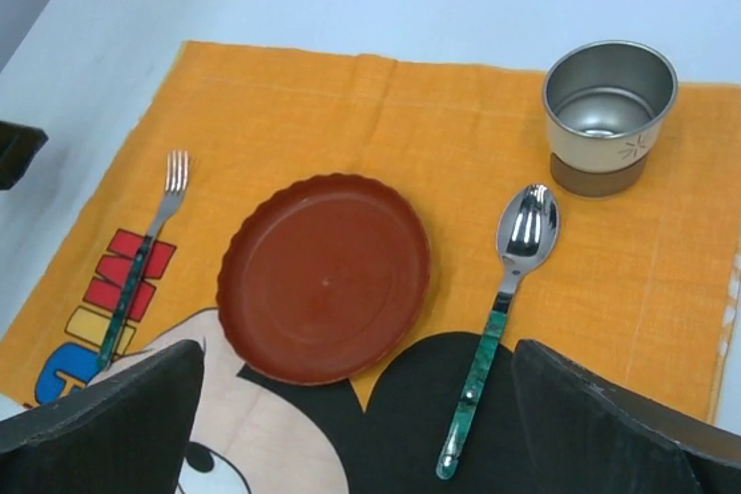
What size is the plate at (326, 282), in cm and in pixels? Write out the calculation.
Actual size ≈ 17.2 cm
Edges: (218, 279), (429, 279)
Size in the image = 429 - 218 = 211 px
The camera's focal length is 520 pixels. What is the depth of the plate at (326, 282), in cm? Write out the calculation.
Distance = focal length · actual size / size in the image = 520 · 17.2 / 211 = 42.4 cm
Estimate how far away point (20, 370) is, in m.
0.465
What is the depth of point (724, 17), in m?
0.414
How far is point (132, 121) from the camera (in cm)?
56.6
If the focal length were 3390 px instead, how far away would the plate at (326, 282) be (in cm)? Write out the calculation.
Distance = focal length · actual size / size in the image = 3390 · 17.2 / 211 = 276.3 cm
